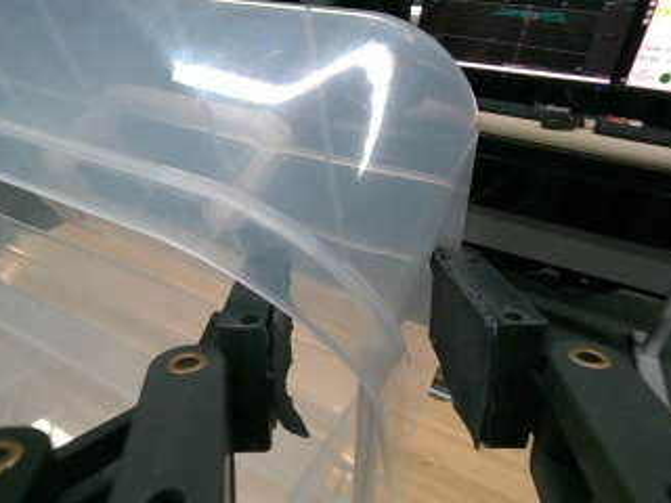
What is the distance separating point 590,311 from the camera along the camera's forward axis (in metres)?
1.84

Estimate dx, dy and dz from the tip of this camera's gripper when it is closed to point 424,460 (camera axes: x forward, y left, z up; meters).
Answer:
(0.244, -0.063, -0.156)

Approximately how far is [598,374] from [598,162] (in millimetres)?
1127

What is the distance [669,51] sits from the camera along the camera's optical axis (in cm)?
125.0

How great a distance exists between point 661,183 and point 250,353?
1.18 meters

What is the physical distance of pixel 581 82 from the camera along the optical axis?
1412 millimetres

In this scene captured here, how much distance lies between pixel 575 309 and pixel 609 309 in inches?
5.87

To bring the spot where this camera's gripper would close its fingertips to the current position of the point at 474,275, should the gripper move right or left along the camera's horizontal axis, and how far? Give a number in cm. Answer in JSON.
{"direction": "right", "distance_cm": 2.1}

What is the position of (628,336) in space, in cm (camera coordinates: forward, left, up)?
(170.5, -108.4, -31.5)

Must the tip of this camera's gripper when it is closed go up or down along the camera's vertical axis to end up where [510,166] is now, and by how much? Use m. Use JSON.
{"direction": "up", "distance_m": 0.347}

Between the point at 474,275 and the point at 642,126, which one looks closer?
the point at 474,275

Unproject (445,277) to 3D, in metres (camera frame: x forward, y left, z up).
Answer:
(0.094, -0.023, -0.005)

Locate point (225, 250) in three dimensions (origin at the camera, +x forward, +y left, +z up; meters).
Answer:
(0.079, 0.019, 0.000)

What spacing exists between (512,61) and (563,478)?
1.63m

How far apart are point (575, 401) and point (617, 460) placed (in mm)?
11

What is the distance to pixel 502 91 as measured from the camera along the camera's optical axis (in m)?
1.56

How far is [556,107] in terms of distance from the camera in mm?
1448

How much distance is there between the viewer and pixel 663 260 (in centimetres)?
149.7

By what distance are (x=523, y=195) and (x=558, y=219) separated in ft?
0.61

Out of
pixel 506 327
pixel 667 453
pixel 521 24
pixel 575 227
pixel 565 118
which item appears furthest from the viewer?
pixel 575 227

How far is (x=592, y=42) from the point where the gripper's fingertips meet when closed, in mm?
1587

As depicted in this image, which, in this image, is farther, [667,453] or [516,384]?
[516,384]

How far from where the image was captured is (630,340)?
1.67 meters

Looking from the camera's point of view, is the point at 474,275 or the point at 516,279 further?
the point at 516,279

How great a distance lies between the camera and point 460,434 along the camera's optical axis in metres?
0.38

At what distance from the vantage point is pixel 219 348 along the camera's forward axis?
0.07 meters

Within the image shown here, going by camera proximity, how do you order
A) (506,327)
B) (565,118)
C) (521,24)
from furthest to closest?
(521,24)
(565,118)
(506,327)
